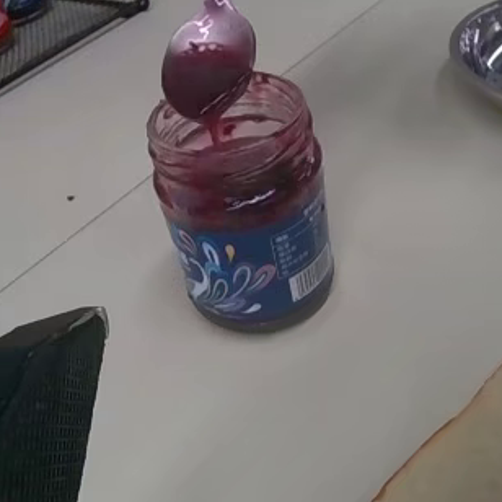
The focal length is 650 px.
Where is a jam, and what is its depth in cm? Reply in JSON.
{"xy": [237, 178], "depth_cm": 19.2}
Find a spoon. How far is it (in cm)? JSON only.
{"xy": [207, 62], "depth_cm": 19.1}
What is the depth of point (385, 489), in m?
0.173
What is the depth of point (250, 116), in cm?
20.5
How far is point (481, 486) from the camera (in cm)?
16.9
